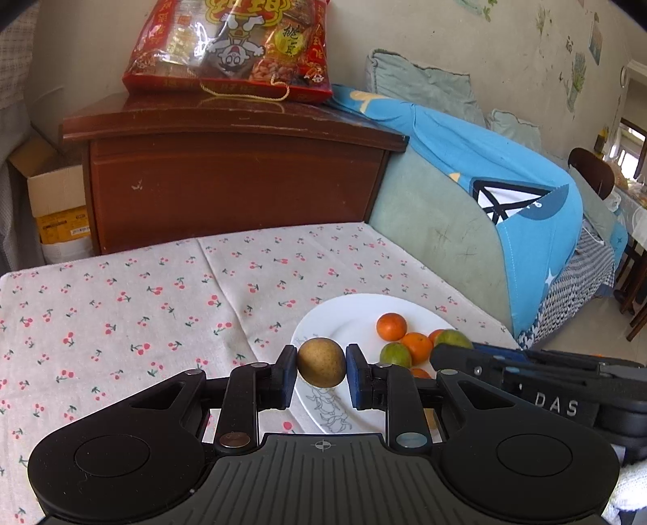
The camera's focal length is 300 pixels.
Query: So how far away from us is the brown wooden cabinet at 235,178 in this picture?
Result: 36.9cm
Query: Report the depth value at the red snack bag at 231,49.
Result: 39.2cm
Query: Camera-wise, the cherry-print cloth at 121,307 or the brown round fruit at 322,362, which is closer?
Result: the brown round fruit
